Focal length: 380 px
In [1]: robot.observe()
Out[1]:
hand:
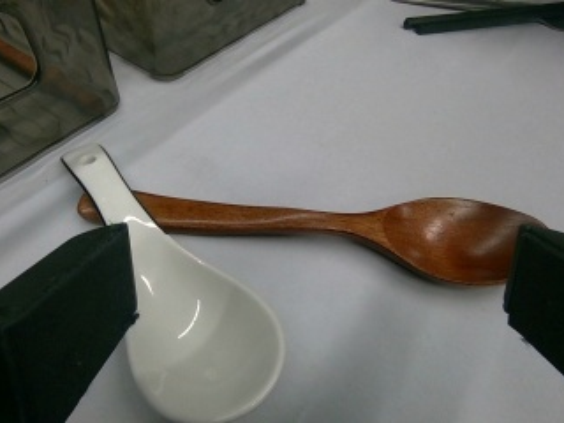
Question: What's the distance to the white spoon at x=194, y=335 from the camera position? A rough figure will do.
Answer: About 5 inches

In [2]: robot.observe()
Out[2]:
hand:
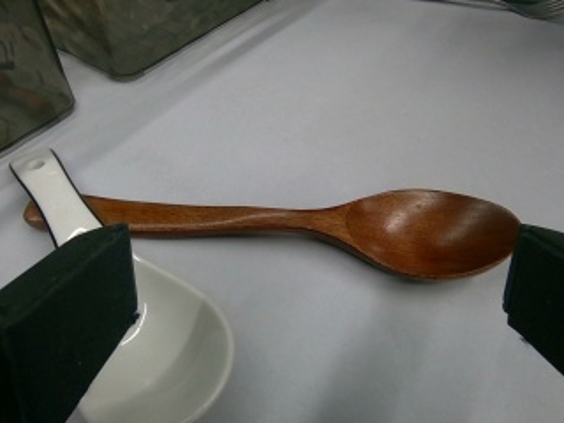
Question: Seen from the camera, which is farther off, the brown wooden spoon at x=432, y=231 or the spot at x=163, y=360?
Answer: The brown wooden spoon at x=432, y=231

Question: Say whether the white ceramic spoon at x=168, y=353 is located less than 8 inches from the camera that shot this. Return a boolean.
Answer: True

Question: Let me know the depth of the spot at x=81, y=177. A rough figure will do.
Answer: About 6 inches

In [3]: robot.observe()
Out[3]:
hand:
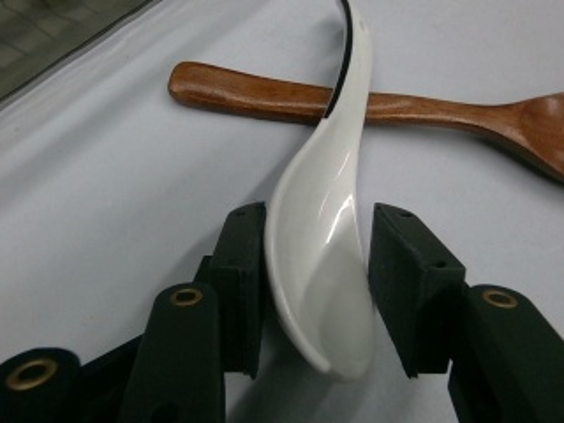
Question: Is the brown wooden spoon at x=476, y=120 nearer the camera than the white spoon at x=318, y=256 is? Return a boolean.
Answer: False

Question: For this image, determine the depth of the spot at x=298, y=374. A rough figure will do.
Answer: About 4 inches

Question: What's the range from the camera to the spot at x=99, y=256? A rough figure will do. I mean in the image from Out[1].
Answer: About 3 inches

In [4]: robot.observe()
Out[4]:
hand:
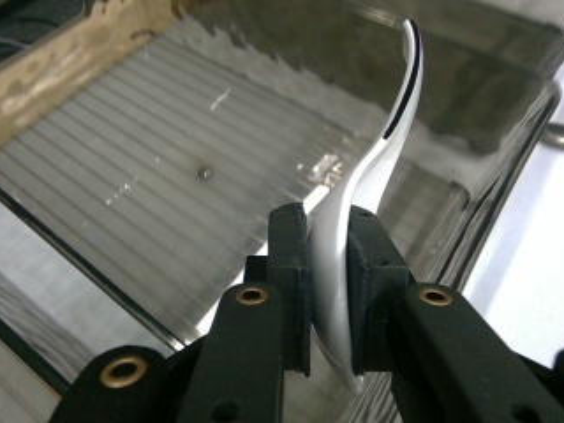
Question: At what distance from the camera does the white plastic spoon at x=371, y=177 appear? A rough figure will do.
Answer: About 5 inches

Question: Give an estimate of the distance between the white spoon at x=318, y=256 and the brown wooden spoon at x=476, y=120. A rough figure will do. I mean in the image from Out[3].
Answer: About 3 inches

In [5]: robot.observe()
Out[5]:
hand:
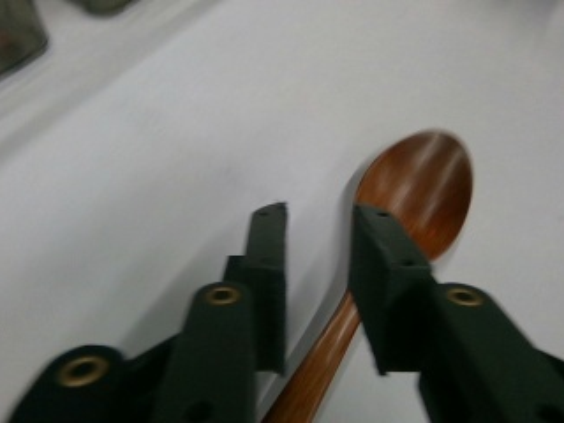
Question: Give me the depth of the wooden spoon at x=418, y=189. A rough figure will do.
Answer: About 6 inches

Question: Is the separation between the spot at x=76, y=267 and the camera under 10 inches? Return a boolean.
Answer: True

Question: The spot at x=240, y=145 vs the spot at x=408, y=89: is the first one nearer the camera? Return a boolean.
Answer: True

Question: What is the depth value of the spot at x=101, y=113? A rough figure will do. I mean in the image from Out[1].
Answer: About 7 inches

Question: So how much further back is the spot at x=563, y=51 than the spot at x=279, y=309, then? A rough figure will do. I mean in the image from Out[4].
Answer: About 4 inches

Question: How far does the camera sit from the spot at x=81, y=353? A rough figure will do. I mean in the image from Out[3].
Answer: About 4 inches

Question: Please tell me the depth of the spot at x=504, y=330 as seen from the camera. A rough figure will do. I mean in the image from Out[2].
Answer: About 5 inches

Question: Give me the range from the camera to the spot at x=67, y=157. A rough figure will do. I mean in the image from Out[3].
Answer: About 5 inches

